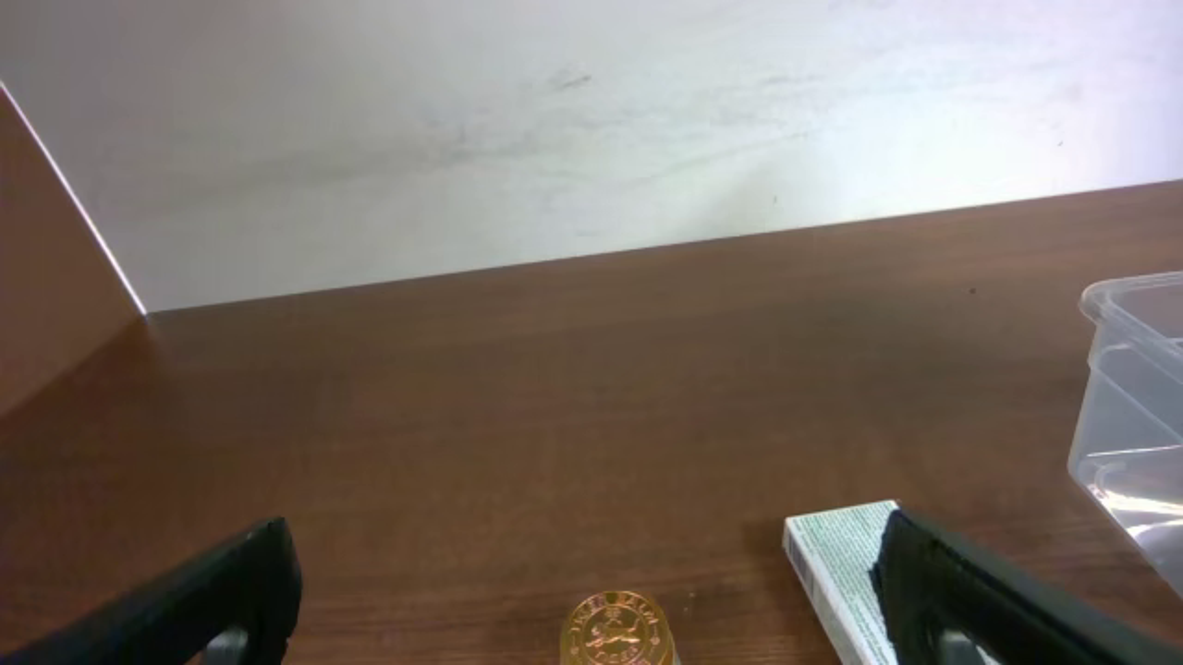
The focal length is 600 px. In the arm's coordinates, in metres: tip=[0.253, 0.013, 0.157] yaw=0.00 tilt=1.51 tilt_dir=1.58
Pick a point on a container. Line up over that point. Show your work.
Container: at (1128, 444)
Spot straight below the gripper: below the picture
Offset right in the picture ≈ 0.215 m
Offset up in the picture ≈ 0.131 m
Picture right, in the arm's axes = (cos(yaw), sin(yaw)) = (cos(0.00), sin(0.00)) = (1.000, 0.000)
Picture up, in the arm's axes = (-sin(yaw), cos(yaw)) = (0.000, 1.000)
Move = offset right × picture right + offset up × picture up = 0.215 × (1.000, 0.000) + 0.131 × (0.000, 1.000) = (0.215, 0.131) m
New position = tip + move = (0.253, 0.013) + (0.215, 0.131) = (0.468, 0.144) m
Distance to move = √(0.215² + 0.131²) = 0.252 m
Lined up before moving (within 0.02 m)? 0.252 ≥ 0.02, so no
